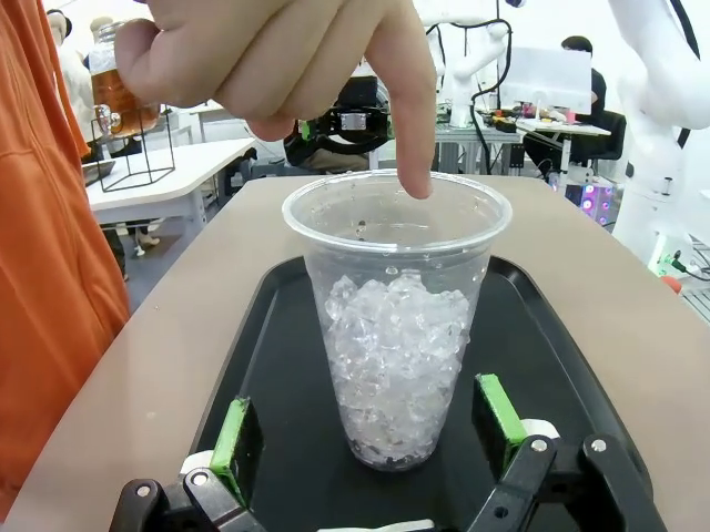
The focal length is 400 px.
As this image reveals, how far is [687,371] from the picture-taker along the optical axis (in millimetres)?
268

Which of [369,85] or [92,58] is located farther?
[92,58]

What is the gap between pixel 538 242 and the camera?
488 millimetres

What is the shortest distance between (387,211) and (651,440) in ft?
0.79

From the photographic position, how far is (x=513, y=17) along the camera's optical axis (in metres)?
3.02

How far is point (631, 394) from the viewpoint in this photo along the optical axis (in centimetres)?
25.7

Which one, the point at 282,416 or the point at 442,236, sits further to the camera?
the point at 282,416

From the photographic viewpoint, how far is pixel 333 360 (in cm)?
18.0

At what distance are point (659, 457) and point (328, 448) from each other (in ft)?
0.74

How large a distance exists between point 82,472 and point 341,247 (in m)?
0.23

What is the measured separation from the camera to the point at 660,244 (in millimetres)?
581

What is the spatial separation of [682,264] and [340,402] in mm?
755

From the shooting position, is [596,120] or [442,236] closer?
[442,236]

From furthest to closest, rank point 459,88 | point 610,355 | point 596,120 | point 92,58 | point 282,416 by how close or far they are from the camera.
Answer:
point 596,120 > point 459,88 > point 92,58 > point 610,355 > point 282,416

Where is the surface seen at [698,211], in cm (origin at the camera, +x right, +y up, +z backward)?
(245.5, 56.9, -217.9)

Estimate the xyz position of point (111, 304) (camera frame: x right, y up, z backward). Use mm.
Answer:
(-255, -16, -345)

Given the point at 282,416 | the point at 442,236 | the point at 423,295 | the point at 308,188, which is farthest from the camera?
the point at 282,416

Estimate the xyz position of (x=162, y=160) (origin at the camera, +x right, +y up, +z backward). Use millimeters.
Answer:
(-558, 352, -963)

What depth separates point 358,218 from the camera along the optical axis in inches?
7.46

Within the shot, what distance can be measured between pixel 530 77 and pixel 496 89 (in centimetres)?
24.4

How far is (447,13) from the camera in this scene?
1.78 meters

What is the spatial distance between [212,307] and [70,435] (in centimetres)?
18.4

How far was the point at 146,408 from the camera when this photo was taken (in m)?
0.25
